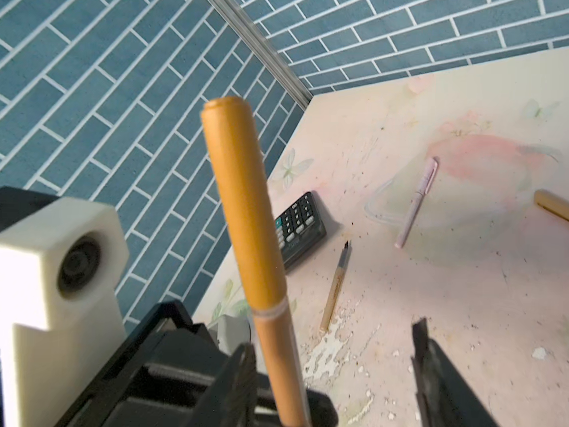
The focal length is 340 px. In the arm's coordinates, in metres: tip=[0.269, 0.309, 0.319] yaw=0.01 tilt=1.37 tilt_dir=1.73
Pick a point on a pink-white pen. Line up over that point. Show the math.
Pink-white pen: at (431, 161)
Going straight down, the gripper lands: below the image
Error right in the image ≈ -0.008 m
Error up in the image ≈ 0.346 m
Image right, in the arm's axes = (cos(yaw), sin(yaw)) = (cos(0.01), sin(0.01)) = (1.000, 0.010)
Image up, in the arm's axes = (-sin(yaw), cos(yaw)) = (-0.010, 1.000)
Move = error right * image right + error up * image up = -0.008 * (1.000, 0.010) + 0.346 * (-0.010, 1.000) = (-0.011, 0.346) m
New position = tip + move = (0.269, 0.309) + (-0.011, 0.346) = (0.258, 0.655) m
Distance to move = sqrt((-0.011)^2 + 0.346^2) = 0.346 m
Lined up to begin with (within 0.02 m)? 0.346 >= 0.02, so no
